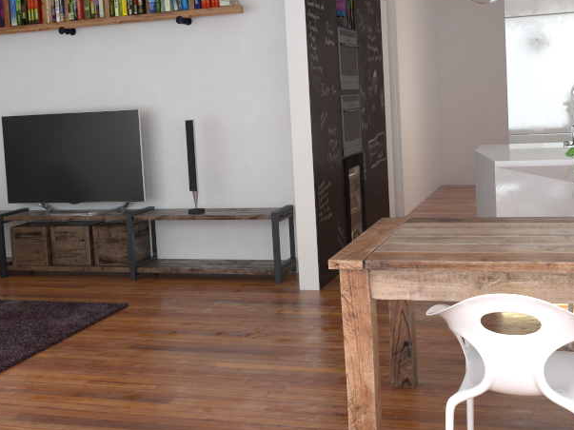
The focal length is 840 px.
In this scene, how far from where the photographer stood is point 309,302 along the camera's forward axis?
540 cm

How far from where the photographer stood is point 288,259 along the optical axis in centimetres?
624

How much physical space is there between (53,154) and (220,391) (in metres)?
3.39

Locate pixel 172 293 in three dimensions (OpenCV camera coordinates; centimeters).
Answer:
(-79, 54, 583)

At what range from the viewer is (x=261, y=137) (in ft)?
20.5

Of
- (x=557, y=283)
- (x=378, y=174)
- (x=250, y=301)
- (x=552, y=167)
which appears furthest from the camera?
(x=378, y=174)

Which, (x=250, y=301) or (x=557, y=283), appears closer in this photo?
(x=557, y=283)

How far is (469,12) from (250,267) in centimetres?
635

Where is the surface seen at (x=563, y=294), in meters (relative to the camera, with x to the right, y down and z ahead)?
(0.89, 0.25, 2.75)

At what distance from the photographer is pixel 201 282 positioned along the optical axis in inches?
242

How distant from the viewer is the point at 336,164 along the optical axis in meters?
6.14

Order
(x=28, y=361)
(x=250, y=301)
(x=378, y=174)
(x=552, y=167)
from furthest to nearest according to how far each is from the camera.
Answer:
1. (x=378, y=174)
2. (x=250, y=301)
3. (x=552, y=167)
4. (x=28, y=361)

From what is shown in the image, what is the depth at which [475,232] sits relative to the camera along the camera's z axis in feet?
10.9

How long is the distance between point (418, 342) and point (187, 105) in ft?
9.35

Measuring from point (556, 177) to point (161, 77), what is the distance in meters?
3.09

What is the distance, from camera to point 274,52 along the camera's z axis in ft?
20.1

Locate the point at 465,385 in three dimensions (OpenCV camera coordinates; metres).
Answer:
(0.55, 0.53, 2.66)

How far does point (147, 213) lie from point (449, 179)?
19.8 ft

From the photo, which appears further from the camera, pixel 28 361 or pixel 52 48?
pixel 52 48

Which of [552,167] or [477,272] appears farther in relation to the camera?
[552,167]

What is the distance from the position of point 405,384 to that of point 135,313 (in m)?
2.15

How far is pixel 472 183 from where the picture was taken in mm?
11325

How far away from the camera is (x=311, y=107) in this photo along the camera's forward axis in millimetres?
5546
